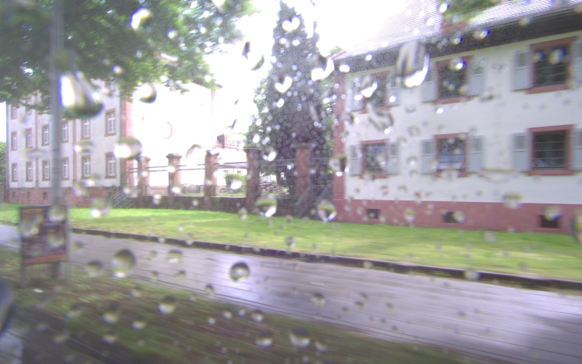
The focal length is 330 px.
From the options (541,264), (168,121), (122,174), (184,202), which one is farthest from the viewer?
(168,121)

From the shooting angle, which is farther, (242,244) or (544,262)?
(242,244)

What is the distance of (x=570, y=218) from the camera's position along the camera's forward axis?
36.9 ft

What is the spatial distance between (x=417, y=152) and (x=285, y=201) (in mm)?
6957

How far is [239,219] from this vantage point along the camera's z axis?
14.2 m

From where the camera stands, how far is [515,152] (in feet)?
39.9

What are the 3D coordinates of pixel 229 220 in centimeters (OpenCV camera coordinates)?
(-256, 155, 1358)

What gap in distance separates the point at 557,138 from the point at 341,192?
9591 mm

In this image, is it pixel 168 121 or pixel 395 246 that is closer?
pixel 395 246

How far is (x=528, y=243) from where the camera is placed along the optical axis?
25.8ft

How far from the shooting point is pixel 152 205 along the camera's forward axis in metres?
23.5

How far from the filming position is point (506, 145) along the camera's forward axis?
1234 centimetres

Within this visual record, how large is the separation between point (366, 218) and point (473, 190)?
14.8 ft

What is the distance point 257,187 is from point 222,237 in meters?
9.98

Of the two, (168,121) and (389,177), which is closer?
(389,177)

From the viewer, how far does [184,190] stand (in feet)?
72.6

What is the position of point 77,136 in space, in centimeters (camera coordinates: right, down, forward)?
(-1893, -386, 2918)

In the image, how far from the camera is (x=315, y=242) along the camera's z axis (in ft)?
25.4

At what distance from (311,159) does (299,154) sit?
679 mm

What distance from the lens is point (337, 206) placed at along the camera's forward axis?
15838 millimetres

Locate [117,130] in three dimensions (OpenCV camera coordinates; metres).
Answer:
(-13.70, -3.88, 25.99)

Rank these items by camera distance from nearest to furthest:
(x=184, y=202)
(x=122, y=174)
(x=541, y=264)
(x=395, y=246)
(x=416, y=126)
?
(x=541, y=264)
(x=395, y=246)
(x=416, y=126)
(x=184, y=202)
(x=122, y=174)

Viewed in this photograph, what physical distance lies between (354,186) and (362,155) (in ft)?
4.77
